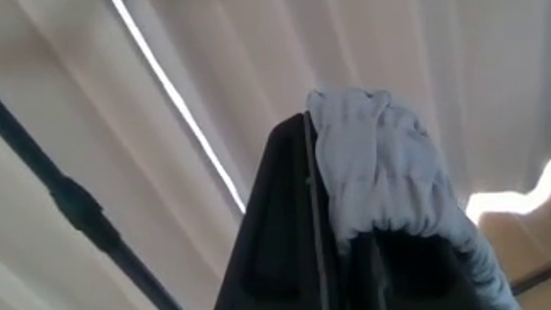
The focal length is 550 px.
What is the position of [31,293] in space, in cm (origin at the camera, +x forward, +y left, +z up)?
(90.2, 40.1, -22.9)

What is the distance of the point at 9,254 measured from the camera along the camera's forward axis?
83.2 centimetres

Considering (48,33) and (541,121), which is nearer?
(48,33)

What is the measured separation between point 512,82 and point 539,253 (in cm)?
41.0

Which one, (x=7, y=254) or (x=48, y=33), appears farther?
(x=7, y=254)

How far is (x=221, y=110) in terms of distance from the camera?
0.78 m

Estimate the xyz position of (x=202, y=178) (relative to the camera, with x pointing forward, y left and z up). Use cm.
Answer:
(84.8, 11.3, -3.7)

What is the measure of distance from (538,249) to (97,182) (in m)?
0.87

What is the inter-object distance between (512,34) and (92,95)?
628 mm

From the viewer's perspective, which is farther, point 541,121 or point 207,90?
point 541,121

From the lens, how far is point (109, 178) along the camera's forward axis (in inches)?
31.82

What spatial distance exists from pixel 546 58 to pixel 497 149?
193 mm

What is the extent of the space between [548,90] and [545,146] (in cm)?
14.1

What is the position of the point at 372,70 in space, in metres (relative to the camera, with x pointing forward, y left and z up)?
(0.811, -0.142, 0.125)

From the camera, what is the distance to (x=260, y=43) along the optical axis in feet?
2.38

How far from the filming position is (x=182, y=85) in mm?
727

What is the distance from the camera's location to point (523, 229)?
3.800 ft

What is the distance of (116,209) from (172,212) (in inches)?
3.44

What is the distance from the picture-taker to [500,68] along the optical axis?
34.82 inches

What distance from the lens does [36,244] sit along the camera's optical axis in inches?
32.90

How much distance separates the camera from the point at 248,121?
0.81 m
